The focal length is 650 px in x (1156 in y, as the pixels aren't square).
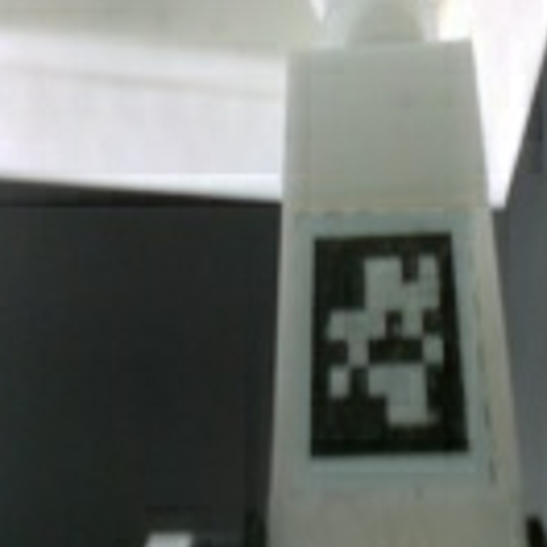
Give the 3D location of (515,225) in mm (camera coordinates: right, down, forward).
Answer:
(86, -9, 224)

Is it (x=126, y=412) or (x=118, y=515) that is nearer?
(x=126, y=412)

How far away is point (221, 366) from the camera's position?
26.1 centimetres

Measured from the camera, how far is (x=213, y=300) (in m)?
0.244

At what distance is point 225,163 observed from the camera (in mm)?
175

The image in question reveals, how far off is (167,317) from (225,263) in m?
0.028

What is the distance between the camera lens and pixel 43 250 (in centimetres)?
23.3

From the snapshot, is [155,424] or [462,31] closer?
[462,31]

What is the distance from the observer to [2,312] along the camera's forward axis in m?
0.248

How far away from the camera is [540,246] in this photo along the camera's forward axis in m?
0.229

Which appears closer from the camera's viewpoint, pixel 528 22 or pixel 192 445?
pixel 528 22

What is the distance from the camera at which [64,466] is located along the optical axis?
291 millimetres

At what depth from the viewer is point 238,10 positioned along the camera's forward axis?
0.167 meters

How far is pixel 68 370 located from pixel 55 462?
38mm

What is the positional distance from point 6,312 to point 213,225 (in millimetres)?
79

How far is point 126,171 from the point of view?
177 millimetres

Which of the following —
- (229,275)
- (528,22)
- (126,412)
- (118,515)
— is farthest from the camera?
(118,515)

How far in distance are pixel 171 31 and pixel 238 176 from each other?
28 mm

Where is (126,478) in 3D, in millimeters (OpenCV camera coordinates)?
(-63, 50, 295)

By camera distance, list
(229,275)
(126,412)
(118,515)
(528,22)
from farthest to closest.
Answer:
(118,515)
(126,412)
(229,275)
(528,22)

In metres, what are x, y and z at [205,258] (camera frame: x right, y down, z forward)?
(-0.024, -0.003, 0.234)

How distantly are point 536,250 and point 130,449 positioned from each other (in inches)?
6.72

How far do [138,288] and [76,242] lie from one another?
2.3 centimetres
